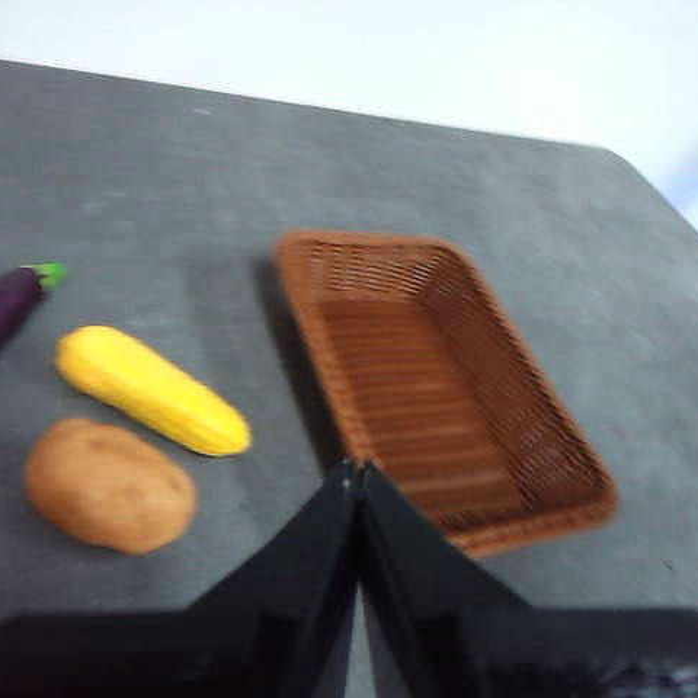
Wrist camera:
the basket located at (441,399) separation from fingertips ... 0.426 meters
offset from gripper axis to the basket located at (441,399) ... 0.070 meters to the right, 0.160 meters down
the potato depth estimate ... 0.344 meters
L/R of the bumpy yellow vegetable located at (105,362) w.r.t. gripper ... left
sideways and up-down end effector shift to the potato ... 0.131 meters to the left, 0.115 meters down
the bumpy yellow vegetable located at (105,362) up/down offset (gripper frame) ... 0.081 meters down
